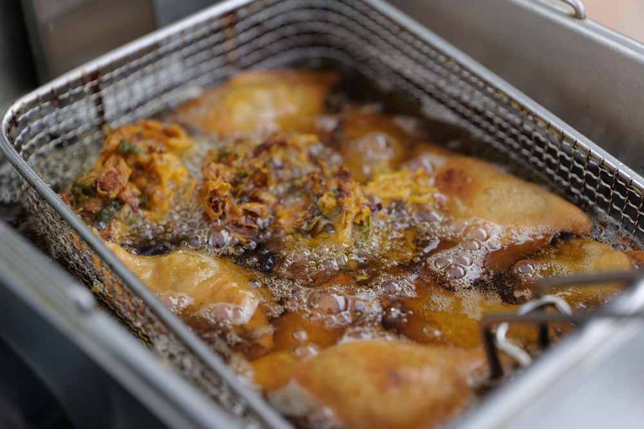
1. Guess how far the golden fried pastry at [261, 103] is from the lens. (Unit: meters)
Around 0.567 m
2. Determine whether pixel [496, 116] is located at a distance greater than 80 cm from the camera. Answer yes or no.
No
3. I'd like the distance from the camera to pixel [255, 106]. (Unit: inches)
Around 22.3 in
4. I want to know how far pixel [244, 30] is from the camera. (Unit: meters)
Around 0.587 m
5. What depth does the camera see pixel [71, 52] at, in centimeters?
Around 55.2 cm
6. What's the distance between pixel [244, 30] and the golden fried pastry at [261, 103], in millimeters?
Around 52 mm
